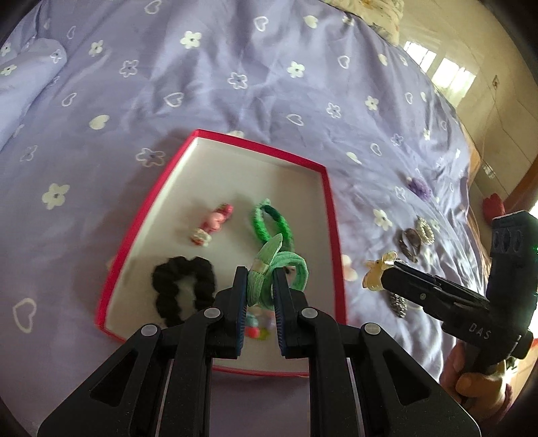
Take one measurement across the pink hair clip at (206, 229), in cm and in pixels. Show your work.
Real span ≈ 5.7 cm
Edges: (195, 244), (228, 203)
Span in the image = √((228 - 195)² + (244 - 203)²) = 53 px
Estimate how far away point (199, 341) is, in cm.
6.3
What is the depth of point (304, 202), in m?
0.287
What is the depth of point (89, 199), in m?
0.181
